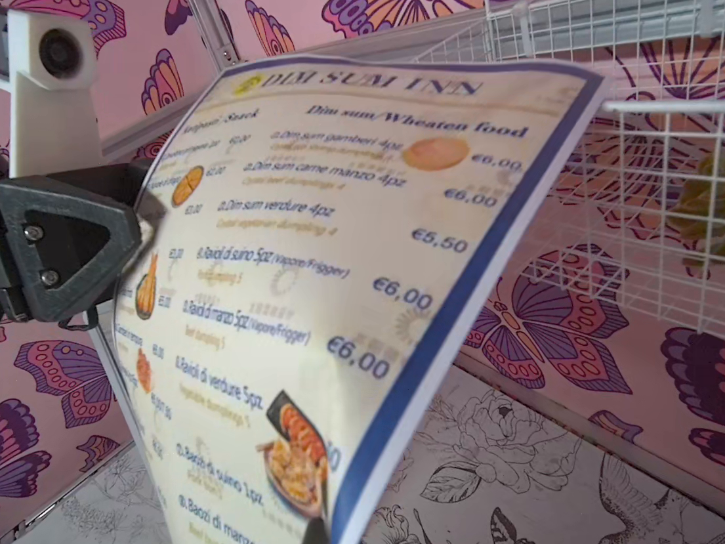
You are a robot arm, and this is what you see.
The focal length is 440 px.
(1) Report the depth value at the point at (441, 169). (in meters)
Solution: approximately 0.113 meters
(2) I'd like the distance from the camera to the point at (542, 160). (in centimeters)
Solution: approximately 10.8 centimeters
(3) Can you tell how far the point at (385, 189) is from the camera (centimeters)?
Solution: approximately 11.4 centimeters
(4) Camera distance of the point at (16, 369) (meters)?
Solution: approximately 0.645 meters
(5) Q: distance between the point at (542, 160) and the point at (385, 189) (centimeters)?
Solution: approximately 3.7 centimeters
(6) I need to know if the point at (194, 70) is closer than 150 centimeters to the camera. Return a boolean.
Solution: true
